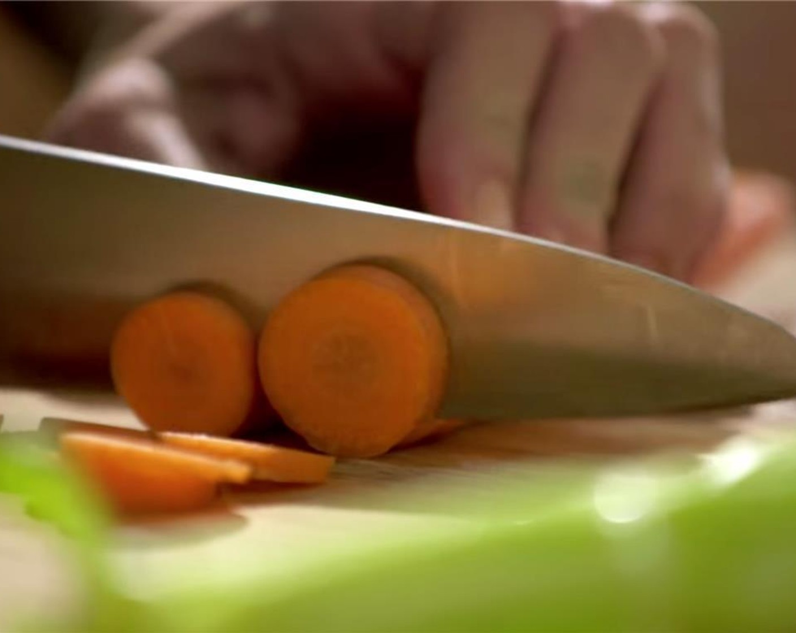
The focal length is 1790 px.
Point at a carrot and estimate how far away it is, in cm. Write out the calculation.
Location: (353, 360)
Edge pixels: (301, 434), (407, 282)
Apparent span = √((407 - 301)² + (434 - 282)²) = 185 px
Physical span ≈ 2.8 cm
Depth = focal length · physical span / apparent span = 1790 · 2.8 / 185 = 27.1 cm
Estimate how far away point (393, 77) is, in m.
0.40
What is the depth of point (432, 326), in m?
0.27
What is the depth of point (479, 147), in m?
0.35
